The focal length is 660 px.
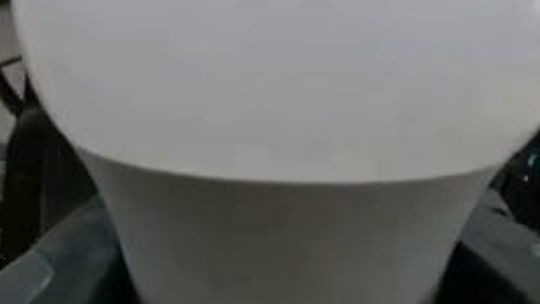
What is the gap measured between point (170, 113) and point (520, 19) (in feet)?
0.103

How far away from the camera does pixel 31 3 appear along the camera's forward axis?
0.061 metres

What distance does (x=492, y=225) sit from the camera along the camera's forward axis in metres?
0.083

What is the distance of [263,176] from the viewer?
5.7cm

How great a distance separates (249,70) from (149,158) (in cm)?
1.2

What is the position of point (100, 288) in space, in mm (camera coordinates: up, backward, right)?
(-14, -68, -17)

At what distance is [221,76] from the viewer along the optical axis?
0.056 meters

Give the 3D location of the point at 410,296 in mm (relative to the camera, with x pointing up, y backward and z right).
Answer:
(-15, -73, 14)

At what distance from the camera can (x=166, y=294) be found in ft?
0.230

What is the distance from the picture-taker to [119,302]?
7.5cm

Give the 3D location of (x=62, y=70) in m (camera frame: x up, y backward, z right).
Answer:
(0.008, -0.061, -0.020)

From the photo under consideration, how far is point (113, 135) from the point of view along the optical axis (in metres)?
0.059

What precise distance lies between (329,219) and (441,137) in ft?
0.039

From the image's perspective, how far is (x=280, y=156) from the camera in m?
0.057

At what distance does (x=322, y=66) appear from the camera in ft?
0.182
